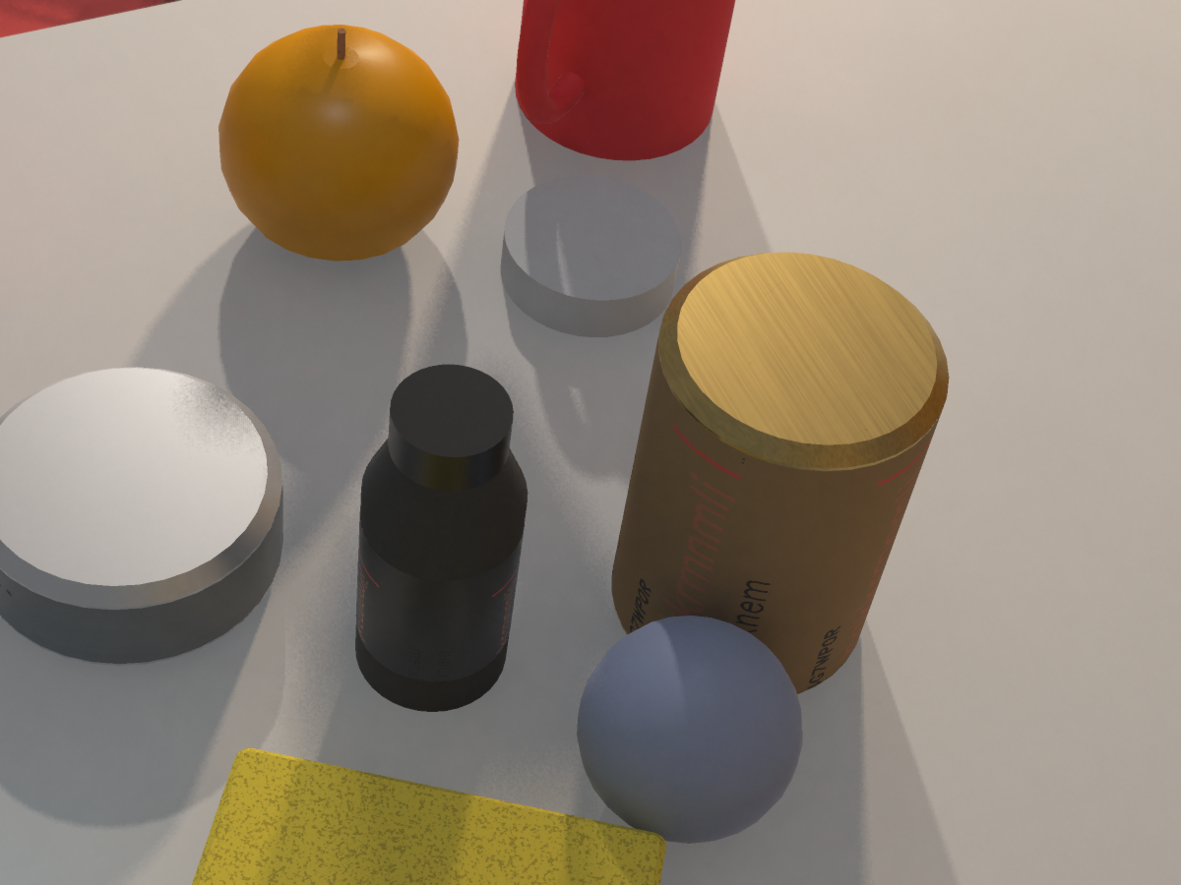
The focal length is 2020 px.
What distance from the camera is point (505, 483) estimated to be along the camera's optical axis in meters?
0.502

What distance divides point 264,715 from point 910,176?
31.6 centimetres

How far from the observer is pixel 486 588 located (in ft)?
1.697

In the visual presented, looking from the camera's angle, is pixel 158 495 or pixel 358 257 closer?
pixel 158 495

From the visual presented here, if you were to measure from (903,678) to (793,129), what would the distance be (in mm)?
237

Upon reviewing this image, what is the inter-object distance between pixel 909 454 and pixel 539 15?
0.213 m

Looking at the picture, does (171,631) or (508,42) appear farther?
(508,42)

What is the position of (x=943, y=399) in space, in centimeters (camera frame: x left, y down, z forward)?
(-8.8, -1.1, 50.4)

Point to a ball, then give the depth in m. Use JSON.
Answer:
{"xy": [690, 729], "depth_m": 0.496}

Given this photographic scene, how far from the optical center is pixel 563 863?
0.499 meters

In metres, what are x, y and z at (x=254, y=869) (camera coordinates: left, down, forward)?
(0.081, 0.103, 0.489)

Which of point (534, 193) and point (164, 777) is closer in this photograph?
point (164, 777)

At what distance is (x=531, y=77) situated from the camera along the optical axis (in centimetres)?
64.6

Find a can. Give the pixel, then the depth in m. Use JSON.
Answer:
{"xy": [135, 515], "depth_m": 0.542}

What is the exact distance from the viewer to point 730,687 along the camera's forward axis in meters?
0.500

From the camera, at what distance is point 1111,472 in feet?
2.096

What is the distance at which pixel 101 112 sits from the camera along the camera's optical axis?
69.6cm

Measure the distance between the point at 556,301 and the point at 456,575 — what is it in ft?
0.519

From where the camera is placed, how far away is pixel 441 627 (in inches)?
20.61
